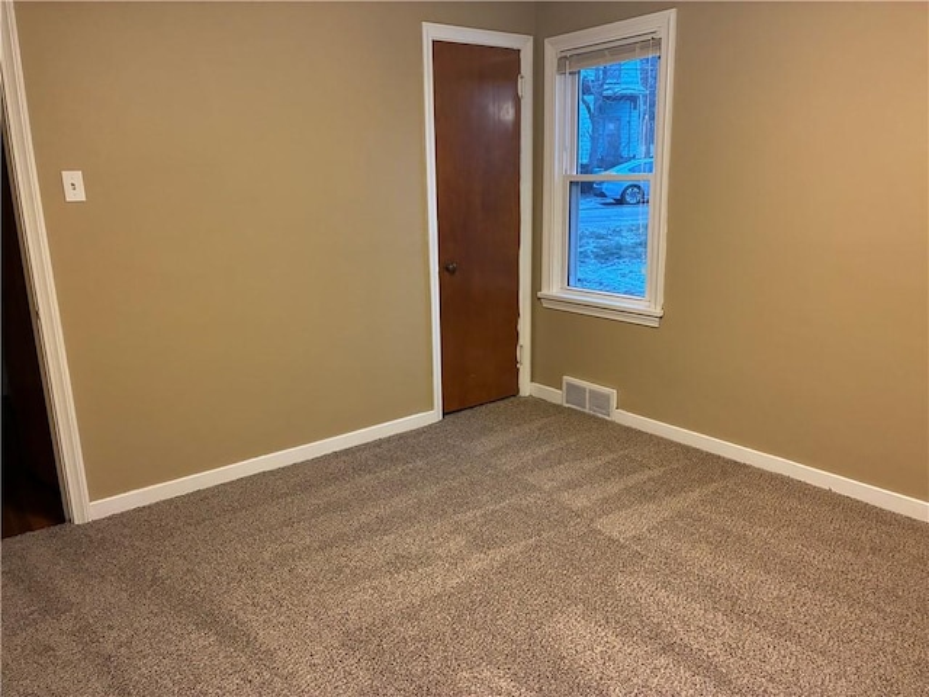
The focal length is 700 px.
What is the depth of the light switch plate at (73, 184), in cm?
264.6
